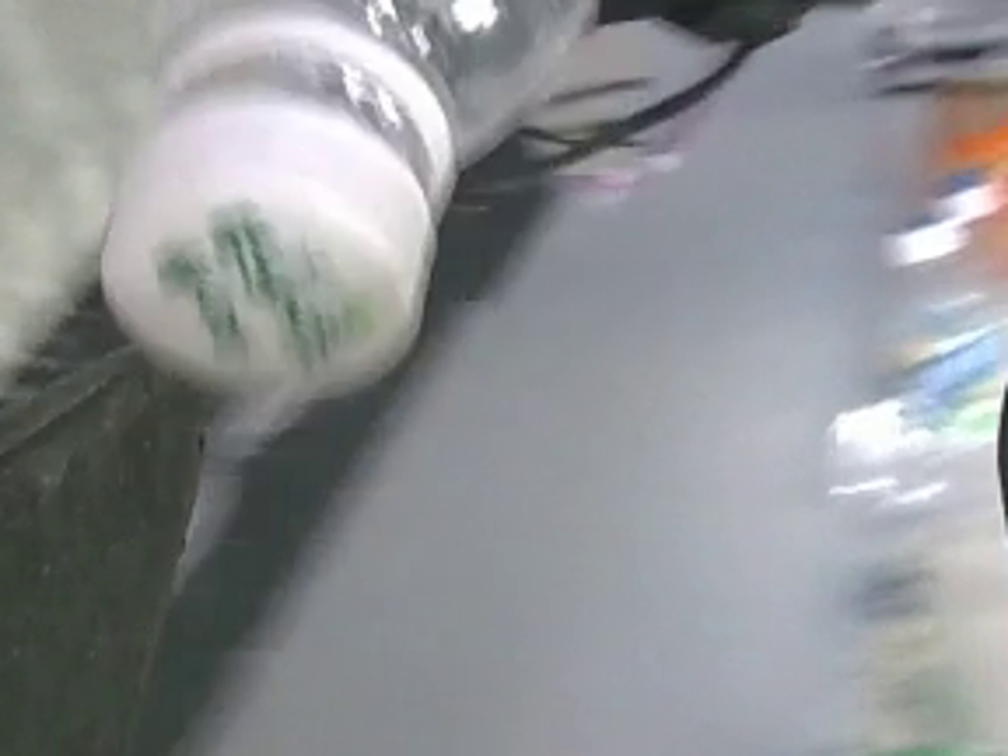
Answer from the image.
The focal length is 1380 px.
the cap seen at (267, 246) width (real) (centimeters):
3.0
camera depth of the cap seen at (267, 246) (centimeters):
12.4
